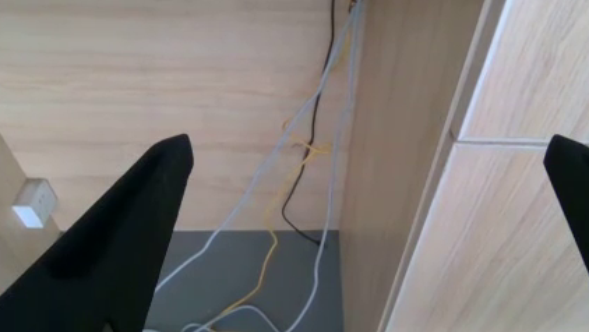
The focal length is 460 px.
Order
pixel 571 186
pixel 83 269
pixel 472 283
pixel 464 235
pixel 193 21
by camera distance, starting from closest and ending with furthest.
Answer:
pixel 83 269 < pixel 571 186 < pixel 464 235 < pixel 472 283 < pixel 193 21

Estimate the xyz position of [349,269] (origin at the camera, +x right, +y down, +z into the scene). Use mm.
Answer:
(107, 207, 894)

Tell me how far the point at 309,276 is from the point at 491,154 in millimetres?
772

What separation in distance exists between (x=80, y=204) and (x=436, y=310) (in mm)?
872

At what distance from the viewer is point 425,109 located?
41.1 cm

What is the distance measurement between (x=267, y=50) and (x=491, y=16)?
1.749ft

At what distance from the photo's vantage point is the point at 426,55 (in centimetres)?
40.8

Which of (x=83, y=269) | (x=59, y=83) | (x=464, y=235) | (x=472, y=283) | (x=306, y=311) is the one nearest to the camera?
(x=83, y=269)

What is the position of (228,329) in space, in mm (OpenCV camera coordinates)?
(-143, 358, 1008)

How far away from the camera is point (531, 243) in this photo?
1.442 ft

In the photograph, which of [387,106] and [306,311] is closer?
[387,106]

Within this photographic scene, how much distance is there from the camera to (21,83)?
85.3cm

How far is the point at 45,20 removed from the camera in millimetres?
763

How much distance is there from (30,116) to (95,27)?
0.261 m

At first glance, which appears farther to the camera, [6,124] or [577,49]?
[6,124]

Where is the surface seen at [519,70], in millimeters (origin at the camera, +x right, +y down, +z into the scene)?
(158, -67, 312)

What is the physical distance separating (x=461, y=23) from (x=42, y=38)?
2.325 ft

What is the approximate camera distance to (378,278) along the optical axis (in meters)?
0.600

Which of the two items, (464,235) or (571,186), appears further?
(464,235)

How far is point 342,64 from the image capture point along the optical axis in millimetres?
794

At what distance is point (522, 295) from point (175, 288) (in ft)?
2.582

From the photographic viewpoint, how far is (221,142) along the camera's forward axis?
948 millimetres

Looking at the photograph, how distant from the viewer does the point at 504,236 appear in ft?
1.414
